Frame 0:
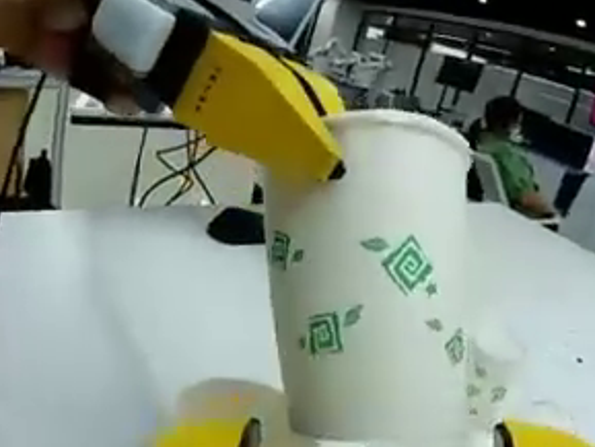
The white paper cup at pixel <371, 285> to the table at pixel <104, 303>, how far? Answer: 359 millimetres
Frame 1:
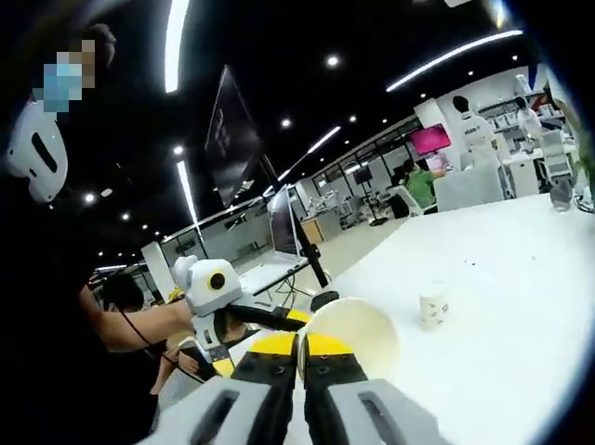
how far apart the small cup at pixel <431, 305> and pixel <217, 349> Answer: 343 millimetres
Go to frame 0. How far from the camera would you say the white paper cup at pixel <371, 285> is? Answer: 103 millimetres
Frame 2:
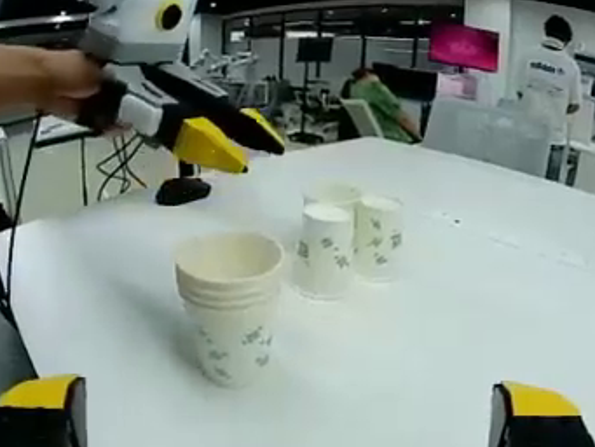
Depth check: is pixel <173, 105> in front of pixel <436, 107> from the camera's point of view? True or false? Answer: True
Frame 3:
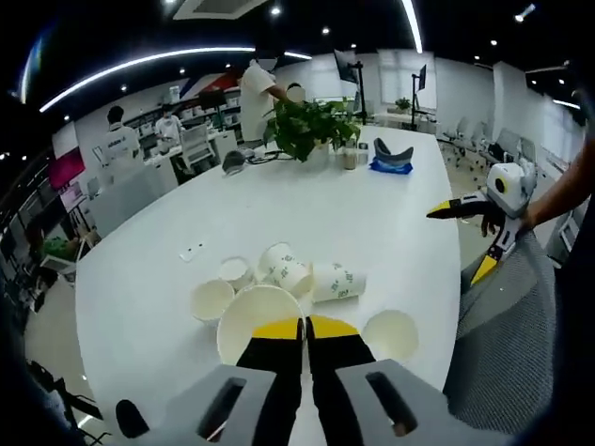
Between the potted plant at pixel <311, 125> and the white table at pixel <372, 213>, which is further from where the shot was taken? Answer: The potted plant
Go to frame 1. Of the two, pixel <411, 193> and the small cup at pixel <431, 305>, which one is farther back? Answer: Pixel <411, 193>
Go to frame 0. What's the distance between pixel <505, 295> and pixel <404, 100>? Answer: 4877 millimetres
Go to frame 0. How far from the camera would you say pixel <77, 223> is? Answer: 518 millimetres
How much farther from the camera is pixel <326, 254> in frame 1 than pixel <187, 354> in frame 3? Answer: 3762 millimetres
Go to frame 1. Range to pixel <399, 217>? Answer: 4063 millimetres
